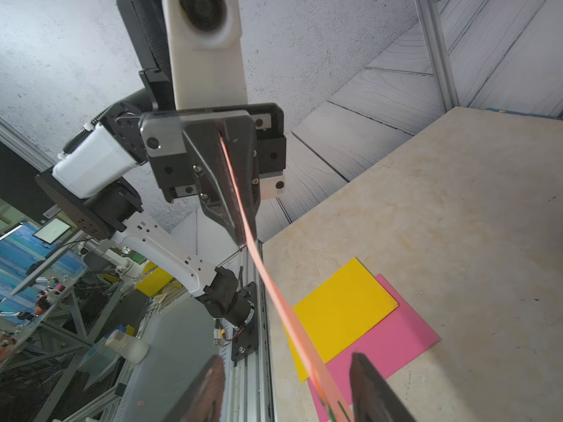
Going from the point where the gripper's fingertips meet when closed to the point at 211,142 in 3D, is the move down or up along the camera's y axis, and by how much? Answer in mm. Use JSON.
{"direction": "up", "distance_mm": 93}

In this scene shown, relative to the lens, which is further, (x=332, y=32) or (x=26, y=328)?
(x=26, y=328)

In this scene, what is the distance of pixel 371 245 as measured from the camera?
1.638 feet

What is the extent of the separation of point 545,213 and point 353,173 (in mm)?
452

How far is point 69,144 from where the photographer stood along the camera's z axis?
0.35m

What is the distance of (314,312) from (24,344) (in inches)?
114.03

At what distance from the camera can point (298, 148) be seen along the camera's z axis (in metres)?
0.70

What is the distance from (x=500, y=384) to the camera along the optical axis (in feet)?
0.82

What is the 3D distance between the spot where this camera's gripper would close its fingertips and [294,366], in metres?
0.38

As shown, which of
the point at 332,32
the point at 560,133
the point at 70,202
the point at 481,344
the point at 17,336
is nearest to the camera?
the point at 481,344

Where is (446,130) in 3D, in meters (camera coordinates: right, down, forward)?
(0.427, -0.191, 0.609)

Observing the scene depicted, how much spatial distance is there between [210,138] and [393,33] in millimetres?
680

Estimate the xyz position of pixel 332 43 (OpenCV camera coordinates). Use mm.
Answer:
(129, -388, 608)

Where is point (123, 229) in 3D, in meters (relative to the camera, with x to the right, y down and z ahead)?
(-0.271, 0.031, 0.415)

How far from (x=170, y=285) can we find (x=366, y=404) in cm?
106.6

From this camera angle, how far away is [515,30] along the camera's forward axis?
46.0 centimetres

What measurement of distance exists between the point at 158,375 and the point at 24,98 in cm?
71.9

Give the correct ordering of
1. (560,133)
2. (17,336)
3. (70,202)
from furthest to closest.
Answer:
(17,336)
(560,133)
(70,202)

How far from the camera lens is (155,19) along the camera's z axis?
0.652ft

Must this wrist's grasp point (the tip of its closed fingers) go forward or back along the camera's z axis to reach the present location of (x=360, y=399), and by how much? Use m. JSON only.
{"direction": "back", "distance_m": 0.017}

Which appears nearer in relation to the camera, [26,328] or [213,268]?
[213,268]

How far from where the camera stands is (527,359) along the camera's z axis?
249mm

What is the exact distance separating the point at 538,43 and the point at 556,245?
1.197 feet

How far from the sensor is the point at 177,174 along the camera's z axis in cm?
18.2

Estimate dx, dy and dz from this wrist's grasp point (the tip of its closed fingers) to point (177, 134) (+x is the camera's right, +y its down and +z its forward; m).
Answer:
(-0.070, -0.101, 0.065)

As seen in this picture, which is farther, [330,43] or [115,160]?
[330,43]

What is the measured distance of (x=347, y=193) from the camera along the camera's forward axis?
680mm
